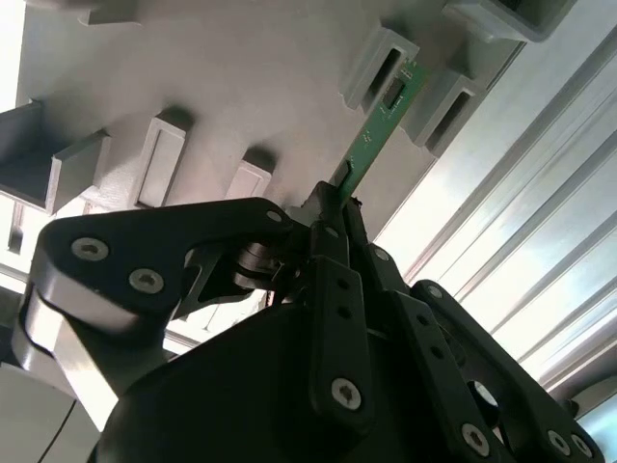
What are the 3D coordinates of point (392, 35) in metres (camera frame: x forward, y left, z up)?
(0.154, -0.035, 0.078)

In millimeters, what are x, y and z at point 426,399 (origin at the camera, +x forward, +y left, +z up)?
(73, -23, -33)

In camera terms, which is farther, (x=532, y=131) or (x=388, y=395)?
(x=532, y=131)

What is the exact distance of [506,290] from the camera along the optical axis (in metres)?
0.25

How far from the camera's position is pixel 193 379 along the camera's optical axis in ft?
0.21

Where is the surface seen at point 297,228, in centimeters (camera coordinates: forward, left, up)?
(12.4, 0.3, 0.0)

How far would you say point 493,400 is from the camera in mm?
99

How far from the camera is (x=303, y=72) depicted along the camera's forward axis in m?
0.18

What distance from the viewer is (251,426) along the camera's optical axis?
0.06m

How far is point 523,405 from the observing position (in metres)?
0.09

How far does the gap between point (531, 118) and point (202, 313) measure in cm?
24.0

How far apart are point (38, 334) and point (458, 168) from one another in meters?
0.20

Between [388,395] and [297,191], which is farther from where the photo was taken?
[297,191]

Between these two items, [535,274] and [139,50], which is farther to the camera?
[535,274]

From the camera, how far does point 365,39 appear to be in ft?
0.58

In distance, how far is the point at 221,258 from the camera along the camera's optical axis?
11.0 cm

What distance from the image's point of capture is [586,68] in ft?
0.60

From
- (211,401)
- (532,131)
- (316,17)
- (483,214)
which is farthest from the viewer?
(483,214)

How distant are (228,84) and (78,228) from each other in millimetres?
131

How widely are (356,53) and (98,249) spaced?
5.88 inches

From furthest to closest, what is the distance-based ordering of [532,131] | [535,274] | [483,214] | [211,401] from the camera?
[535,274], [483,214], [532,131], [211,401]

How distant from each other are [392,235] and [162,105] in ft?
0.49

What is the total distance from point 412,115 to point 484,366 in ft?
0.42
